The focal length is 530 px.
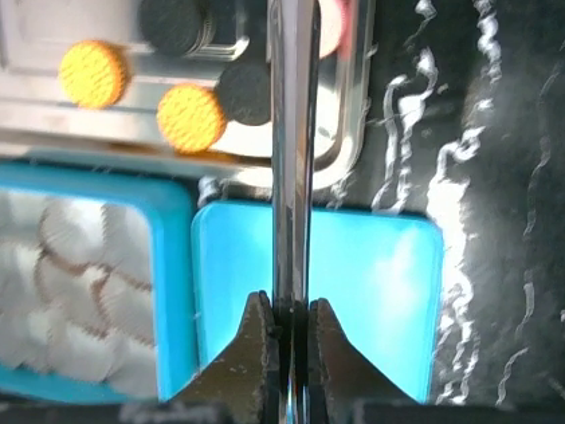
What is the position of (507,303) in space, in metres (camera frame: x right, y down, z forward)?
(0.159, 0.065, 0.361)

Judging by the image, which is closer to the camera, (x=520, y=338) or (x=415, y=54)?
(x=415, y=54)

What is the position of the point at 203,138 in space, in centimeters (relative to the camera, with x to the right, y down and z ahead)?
(-5.6, -5.2, 37.9)

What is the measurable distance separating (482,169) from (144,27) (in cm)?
24.5

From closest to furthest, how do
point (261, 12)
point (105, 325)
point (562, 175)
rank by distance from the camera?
point (562, 175) < point (261, 12) < point (105, 325)

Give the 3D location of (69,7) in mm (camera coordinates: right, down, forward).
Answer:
(-153, -146, 388)

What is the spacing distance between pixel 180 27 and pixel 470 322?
28.7 centimetres

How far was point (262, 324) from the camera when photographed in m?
0.115

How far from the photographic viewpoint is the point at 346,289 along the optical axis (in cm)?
39.0

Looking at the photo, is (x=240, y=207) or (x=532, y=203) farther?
(x=240, y=207)

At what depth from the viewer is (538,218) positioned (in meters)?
0.338

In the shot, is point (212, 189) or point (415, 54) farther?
point (212, 189)

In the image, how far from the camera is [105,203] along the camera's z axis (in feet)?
1.286

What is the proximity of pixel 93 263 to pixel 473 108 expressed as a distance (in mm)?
303

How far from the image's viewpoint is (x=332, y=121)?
356 mm

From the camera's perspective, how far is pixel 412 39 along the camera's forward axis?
0.330 m

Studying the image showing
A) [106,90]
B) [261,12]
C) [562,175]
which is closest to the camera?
[562,175]

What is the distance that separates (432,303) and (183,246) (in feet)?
0.620

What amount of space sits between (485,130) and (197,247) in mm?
224

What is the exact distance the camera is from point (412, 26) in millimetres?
328

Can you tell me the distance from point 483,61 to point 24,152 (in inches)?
13.78

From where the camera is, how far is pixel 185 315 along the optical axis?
1.373 ft

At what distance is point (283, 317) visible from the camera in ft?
0.392
